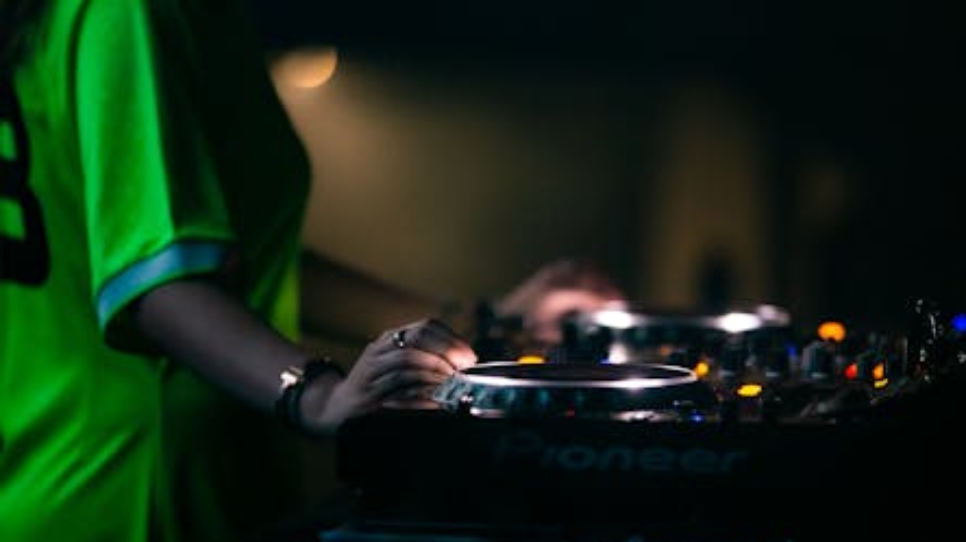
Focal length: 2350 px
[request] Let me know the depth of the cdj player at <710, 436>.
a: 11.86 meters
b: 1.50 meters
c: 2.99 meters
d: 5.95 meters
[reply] b: 1.50 meters
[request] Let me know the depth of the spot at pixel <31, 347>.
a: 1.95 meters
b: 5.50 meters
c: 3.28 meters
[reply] a: 1.95 meters
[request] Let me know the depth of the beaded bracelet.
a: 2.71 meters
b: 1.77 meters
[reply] b: 1.77 meters
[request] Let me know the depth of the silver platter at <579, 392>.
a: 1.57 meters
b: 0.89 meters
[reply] a: 1.57 meters
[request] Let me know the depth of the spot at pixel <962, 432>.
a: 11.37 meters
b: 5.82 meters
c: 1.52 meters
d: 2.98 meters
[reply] c: 1.52 meters
